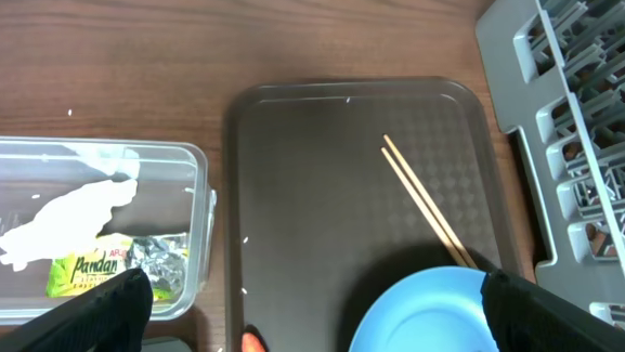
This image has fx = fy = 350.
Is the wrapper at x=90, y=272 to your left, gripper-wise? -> yes
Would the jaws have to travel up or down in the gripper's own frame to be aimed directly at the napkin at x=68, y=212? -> down
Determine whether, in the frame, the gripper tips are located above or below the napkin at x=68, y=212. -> below
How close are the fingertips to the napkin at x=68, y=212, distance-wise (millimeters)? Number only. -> 330
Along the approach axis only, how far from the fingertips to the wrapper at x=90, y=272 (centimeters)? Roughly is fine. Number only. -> 18
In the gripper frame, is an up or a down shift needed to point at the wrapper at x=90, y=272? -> down
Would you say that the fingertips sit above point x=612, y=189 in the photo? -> no
